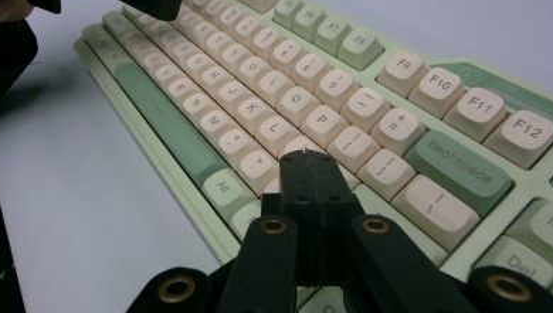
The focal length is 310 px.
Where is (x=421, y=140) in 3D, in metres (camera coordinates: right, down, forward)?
(0.060, -0.006, 0.127)

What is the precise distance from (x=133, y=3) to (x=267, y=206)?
17.0 centimetres

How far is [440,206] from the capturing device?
11.5 centimetres

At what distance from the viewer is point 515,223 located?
4.36 inches

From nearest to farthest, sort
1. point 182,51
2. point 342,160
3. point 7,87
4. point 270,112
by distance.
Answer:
point 342,160 → point 270,112 → point 182,51 → point 7,87

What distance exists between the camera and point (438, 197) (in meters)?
0.116

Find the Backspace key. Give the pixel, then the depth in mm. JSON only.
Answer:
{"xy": [461, 172], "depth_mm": 117}

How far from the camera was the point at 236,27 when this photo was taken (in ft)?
0.641

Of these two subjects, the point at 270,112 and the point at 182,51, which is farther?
the point at 182,51

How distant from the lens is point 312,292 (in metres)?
0.104

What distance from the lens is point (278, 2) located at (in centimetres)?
19.3

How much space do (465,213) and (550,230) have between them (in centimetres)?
2.5

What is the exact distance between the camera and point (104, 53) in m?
0.222

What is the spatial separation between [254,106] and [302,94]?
2.6 centimetres

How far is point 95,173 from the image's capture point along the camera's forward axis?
0.654ft

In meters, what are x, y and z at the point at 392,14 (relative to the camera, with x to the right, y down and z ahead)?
(0.084, -0.103, 0.223)

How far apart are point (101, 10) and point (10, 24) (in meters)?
0.110

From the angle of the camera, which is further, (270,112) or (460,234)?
(270,112)
